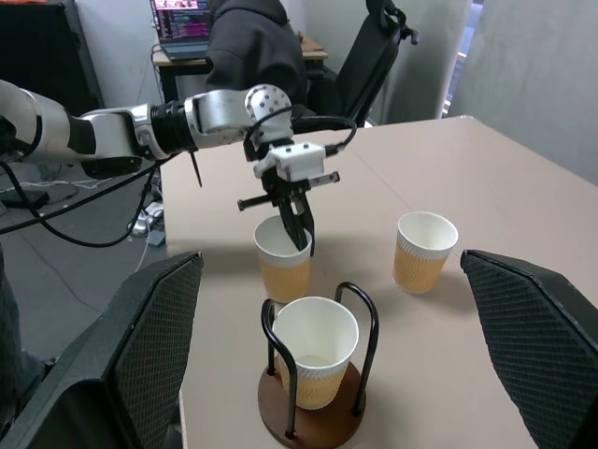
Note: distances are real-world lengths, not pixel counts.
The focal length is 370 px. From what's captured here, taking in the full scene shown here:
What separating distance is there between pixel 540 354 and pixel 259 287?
16.05 inches

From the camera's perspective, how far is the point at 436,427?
0.335 metres

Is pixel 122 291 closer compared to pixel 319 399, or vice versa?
pixel 122 291

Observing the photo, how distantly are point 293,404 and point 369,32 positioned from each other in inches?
49.20

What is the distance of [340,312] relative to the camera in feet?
1.066

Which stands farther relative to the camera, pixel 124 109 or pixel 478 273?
pixel 124 109

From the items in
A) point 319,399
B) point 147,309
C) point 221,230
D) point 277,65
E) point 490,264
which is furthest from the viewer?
point 277,65

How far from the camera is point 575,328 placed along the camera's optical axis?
6.4cm

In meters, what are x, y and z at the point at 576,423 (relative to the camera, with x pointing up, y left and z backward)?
(-0.035, -0.050, -0.065)

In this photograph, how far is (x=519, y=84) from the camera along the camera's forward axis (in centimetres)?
99.8

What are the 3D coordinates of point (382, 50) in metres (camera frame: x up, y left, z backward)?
(0.512, -0.261, -1.079)

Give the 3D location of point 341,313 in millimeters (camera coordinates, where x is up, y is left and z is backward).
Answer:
(-79, -42, -324)

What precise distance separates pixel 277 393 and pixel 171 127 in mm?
307

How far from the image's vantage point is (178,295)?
0.084 meters

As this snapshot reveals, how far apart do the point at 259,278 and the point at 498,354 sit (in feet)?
1.329

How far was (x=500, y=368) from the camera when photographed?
0.284ft

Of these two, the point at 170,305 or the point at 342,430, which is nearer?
the point at 170,305

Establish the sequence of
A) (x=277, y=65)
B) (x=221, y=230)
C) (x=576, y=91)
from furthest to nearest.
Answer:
(x=277, y=65), (x=576, y=91), (x=221, y=230)

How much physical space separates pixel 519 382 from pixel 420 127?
2.865 feet

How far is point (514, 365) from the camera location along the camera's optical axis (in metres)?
0.081

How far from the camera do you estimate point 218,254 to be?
0.513m

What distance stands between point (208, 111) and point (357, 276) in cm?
27.3

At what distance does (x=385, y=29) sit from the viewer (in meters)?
1.122
